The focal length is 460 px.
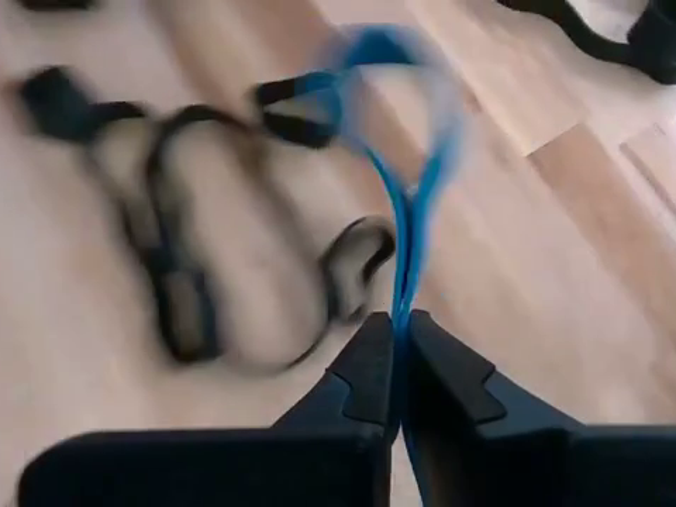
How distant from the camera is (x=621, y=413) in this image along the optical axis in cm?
20.6

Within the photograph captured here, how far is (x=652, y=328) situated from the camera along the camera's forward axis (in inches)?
8.33

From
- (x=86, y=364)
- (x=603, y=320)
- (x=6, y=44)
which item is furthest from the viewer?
(x=6, y=44)

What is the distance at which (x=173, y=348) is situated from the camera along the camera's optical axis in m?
0.229

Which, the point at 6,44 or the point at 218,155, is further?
the point at 6,44

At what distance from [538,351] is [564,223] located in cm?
6.6

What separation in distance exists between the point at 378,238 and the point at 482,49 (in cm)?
12.2

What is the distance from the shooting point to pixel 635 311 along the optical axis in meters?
0.214

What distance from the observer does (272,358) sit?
22.7 cm

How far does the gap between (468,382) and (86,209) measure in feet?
0.801

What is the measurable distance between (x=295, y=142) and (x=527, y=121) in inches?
4.90

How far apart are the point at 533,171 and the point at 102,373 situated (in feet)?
0.796

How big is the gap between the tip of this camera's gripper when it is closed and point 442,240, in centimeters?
13.0

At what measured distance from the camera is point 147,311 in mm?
237

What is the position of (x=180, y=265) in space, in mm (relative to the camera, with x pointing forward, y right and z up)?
(238, -80, -6)

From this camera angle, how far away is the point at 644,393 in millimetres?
206

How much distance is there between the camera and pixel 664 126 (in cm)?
23.1

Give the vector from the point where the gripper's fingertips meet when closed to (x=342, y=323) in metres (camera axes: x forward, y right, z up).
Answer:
(0.117, -0.013, -0.016)

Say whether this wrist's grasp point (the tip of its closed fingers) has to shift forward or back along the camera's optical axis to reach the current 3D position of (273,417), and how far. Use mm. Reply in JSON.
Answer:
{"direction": "forward", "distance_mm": 113}

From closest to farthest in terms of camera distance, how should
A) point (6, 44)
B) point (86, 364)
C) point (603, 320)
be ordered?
1. point (603, 320)
2. point (86, 364)
3. point (6, 44)

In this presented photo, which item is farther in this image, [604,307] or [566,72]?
[566,72]

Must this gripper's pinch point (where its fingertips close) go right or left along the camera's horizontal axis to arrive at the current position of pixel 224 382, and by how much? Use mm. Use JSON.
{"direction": "left", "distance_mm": 71}

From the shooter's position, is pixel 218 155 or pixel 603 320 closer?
pixel 603 320

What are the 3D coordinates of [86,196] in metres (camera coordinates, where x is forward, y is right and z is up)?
(0.254, -0.136, 0.031)

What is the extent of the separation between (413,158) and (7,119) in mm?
233

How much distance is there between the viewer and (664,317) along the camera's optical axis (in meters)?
0.212

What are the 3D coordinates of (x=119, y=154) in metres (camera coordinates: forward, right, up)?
(0.257, -0.121, 0.055)
